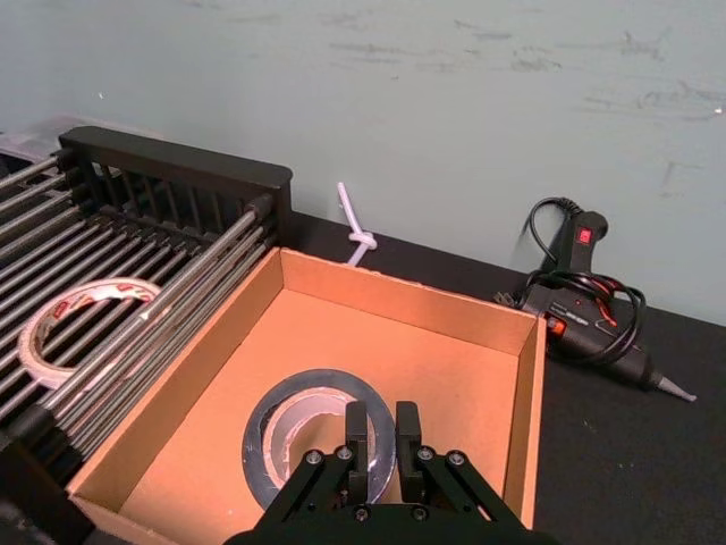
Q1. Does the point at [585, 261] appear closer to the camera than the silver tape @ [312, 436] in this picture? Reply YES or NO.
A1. NO.

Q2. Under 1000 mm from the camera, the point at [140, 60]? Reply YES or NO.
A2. YES.

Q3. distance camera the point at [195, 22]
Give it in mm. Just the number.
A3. 384

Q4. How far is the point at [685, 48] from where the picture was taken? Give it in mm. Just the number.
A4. 268

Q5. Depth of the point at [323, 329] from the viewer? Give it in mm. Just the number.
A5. 329

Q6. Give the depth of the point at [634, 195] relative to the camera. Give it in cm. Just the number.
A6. 32.8

